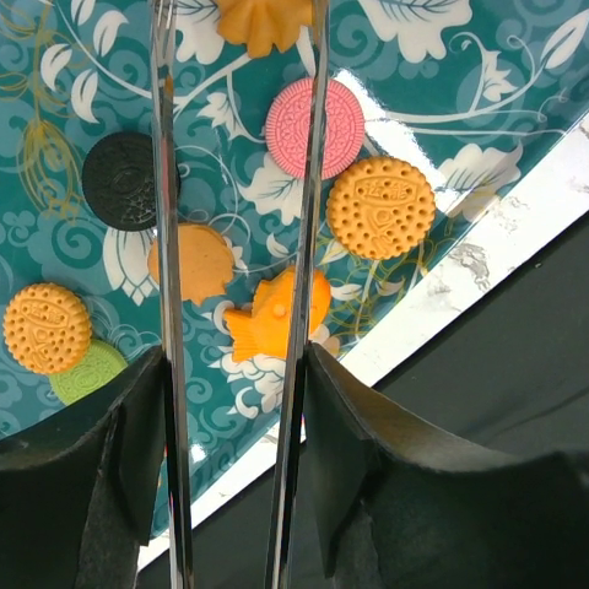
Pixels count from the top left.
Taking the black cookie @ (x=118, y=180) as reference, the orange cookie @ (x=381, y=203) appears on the right side in the photo.
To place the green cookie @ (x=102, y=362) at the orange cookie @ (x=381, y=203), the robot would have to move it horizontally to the right in the image.
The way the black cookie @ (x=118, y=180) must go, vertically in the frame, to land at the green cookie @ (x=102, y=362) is down.
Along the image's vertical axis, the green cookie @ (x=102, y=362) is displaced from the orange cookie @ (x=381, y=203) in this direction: down.
